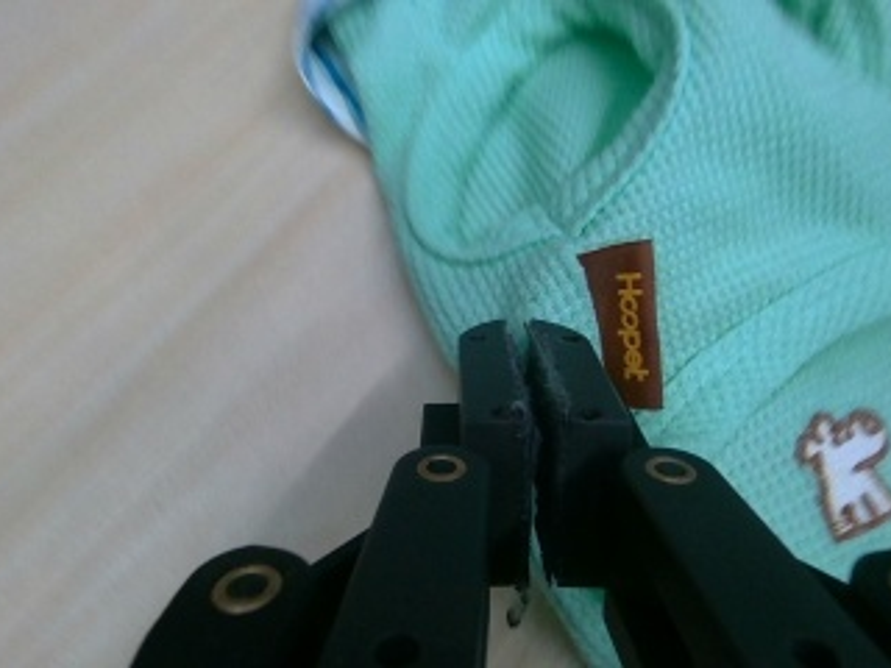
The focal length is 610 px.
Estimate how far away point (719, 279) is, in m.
0.112
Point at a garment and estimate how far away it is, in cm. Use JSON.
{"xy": [797, 140], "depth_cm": 12.3}
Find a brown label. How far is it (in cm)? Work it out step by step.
Pixel: (619, 265)
Edge pixels: (614, 246), (652, 408)
Apparent span = sqrt((652 - 614)^2 + (408 - 246)^2) = 166 px
Actual span ≈ 2.9 cm
Distance = focal length * actual span / apparent span = 610 * 2.9 / 166 = 10.7 cm
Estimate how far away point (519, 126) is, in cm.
12.8
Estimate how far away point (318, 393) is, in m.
0.126
